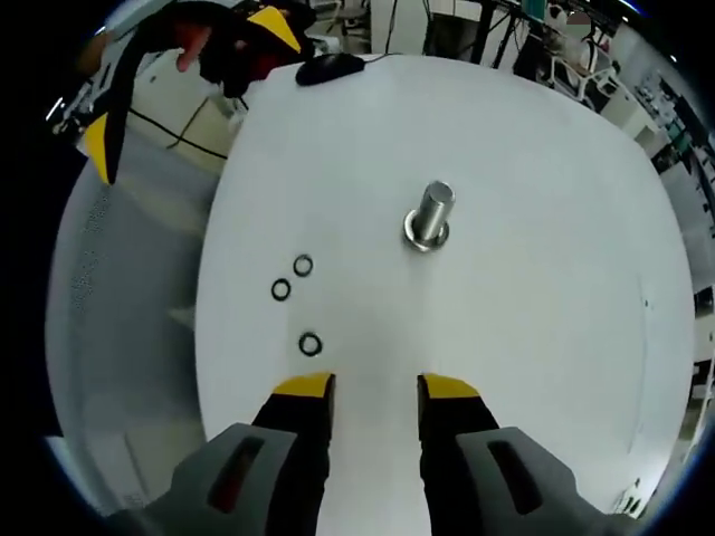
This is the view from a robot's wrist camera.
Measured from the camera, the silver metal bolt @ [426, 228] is 15.6 centimetres away.
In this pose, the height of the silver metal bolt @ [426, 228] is 6.5 centimetres.
